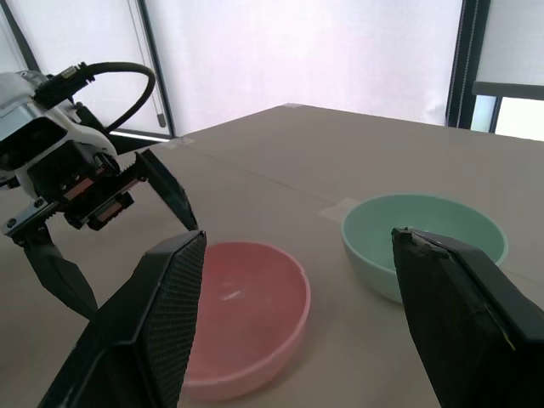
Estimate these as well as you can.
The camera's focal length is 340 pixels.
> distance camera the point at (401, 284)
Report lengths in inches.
3.7
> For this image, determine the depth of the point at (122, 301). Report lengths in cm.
6.3
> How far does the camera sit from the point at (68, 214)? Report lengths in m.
0.229
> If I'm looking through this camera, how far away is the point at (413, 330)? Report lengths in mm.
86
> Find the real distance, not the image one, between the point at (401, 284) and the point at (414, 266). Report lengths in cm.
1.1
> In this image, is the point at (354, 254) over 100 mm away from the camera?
yes
